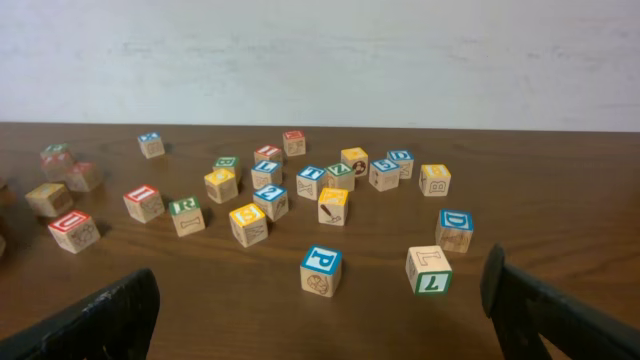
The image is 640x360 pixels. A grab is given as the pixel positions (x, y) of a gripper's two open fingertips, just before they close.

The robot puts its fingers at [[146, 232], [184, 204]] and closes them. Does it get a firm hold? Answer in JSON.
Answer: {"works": false, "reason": "misses"}

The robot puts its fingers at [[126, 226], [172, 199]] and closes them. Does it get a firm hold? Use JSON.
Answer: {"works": true}

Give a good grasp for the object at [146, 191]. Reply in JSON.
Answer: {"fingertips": [[126, 225], [170, 199]]}

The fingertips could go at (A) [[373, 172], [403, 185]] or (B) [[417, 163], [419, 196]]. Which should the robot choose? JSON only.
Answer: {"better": "A", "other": "slips"}

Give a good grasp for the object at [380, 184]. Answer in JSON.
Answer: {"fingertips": [[371, 189], [419, 171]]}

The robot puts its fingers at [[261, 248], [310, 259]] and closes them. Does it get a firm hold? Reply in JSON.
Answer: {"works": false, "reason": "finger_hits_object"}

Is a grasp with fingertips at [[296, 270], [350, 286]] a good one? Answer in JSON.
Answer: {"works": true}

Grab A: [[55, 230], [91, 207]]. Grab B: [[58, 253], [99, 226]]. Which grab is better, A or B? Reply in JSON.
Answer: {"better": "B", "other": "misses"}

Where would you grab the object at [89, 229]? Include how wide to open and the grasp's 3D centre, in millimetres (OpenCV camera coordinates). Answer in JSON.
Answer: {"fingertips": [[45, 248], [111, 230]], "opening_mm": 63, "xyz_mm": [-263, 67, 356]}

